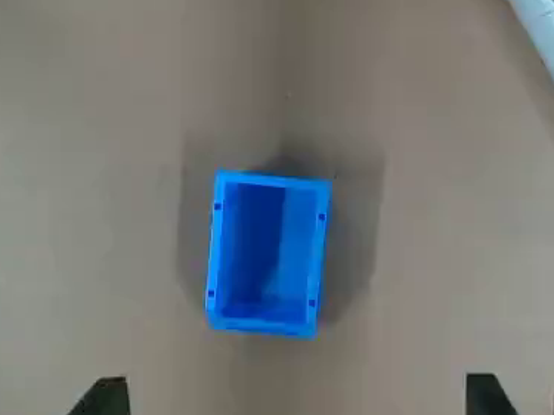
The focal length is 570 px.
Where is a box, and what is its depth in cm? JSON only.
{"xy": [268, 219], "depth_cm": 63.9}
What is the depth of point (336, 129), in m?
0.63
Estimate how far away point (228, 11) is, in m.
0.62
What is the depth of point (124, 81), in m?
0.63
